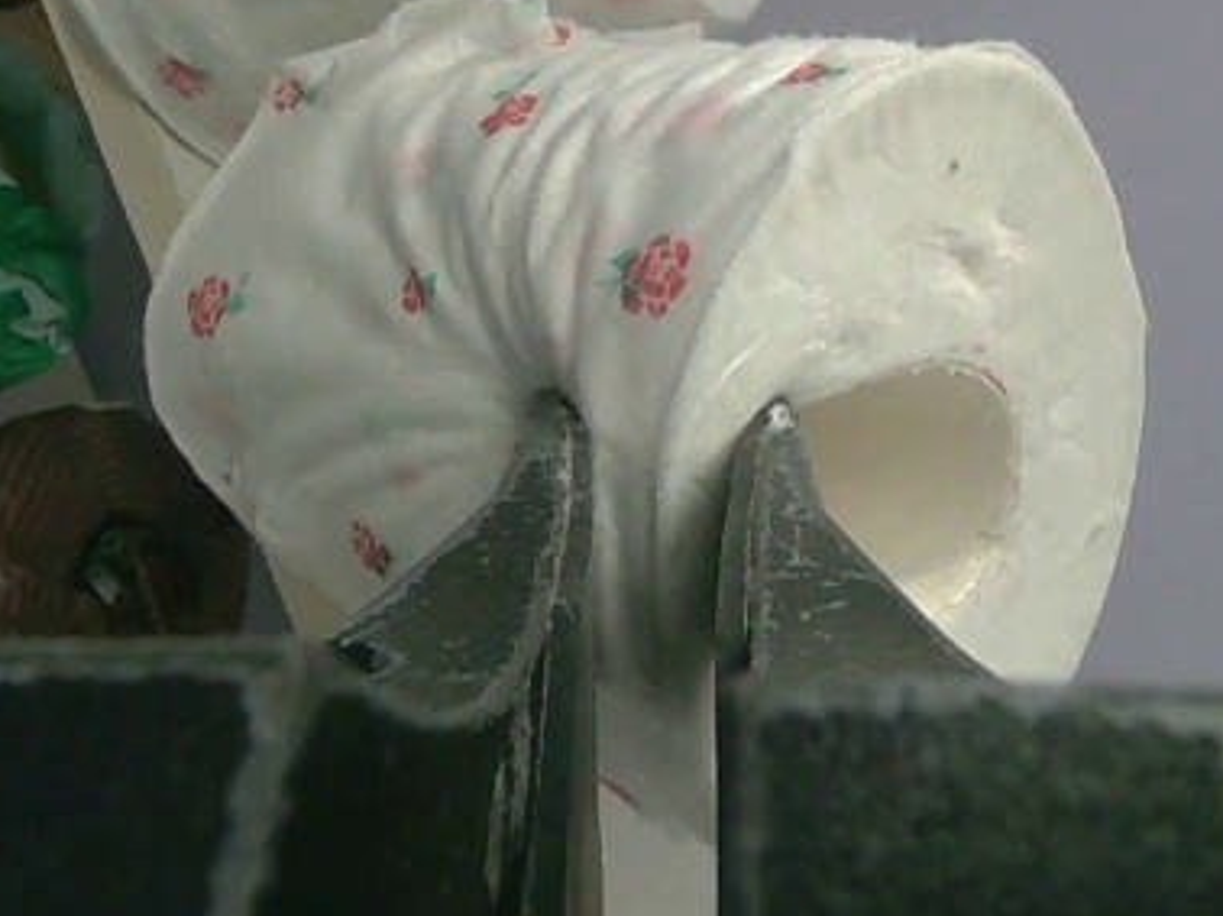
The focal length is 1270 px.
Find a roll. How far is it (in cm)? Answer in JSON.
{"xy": [483, 205], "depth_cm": 15.0}
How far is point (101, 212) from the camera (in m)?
0.426
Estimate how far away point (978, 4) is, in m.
0.448
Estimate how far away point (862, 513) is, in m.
0.171
